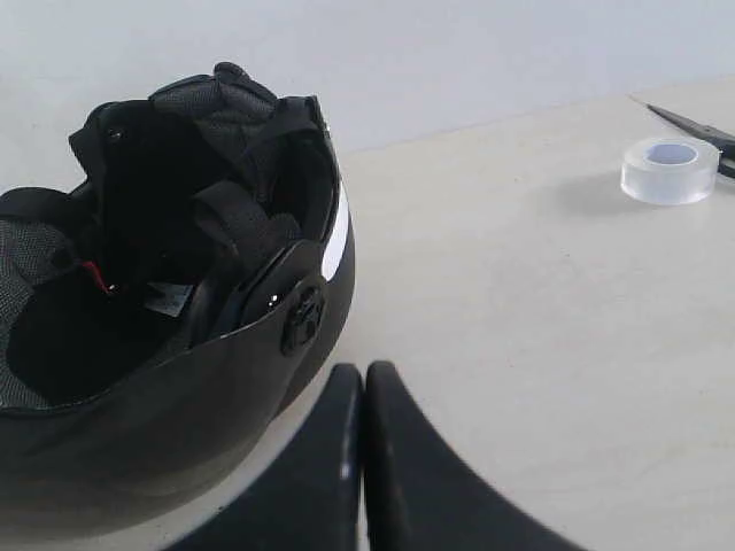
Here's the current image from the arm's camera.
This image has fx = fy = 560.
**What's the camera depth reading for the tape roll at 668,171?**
0.463 metres

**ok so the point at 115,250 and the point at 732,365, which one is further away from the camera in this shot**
the point at 115,250

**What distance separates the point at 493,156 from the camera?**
0.613 metres

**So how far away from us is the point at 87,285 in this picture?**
0.386 metres

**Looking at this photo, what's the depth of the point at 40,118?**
0.636 metres

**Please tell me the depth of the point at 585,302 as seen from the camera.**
0.394 metres

